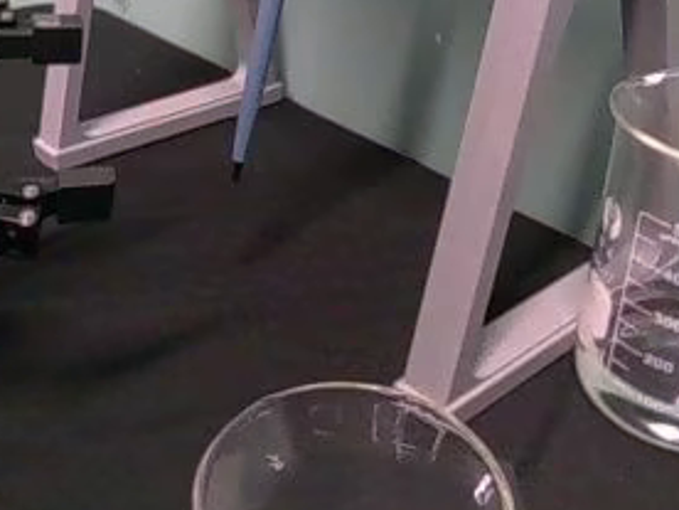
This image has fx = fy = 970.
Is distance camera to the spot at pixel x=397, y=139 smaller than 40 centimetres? no
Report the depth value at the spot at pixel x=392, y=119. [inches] about 22 inches
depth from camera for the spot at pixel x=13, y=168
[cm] about 53 centimetres
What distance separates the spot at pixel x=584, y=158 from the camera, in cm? about 47 centimetres
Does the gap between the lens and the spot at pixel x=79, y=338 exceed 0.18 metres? yes
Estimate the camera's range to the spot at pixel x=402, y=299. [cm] about 44 centimetres
